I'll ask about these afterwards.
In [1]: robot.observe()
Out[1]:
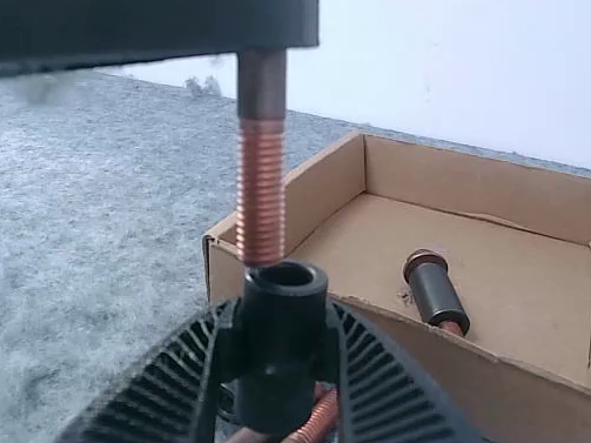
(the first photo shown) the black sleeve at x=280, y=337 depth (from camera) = 4.4 inches
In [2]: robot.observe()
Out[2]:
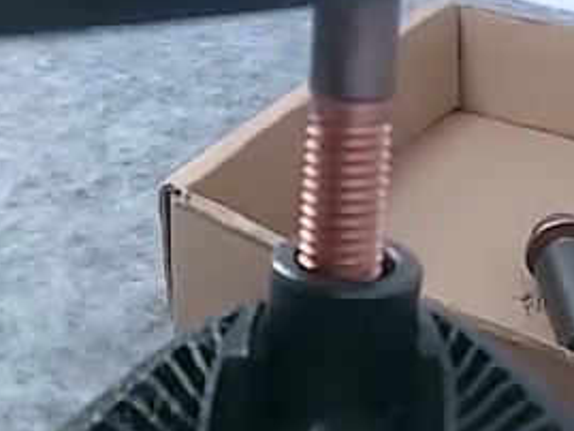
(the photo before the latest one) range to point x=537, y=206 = 11.7 inches
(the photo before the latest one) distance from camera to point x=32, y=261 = 10.4 inches
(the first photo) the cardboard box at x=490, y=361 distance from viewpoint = 6.8 inches
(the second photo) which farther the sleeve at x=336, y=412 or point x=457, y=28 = Point x=457, y=28
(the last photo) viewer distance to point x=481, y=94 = 13.2 inches
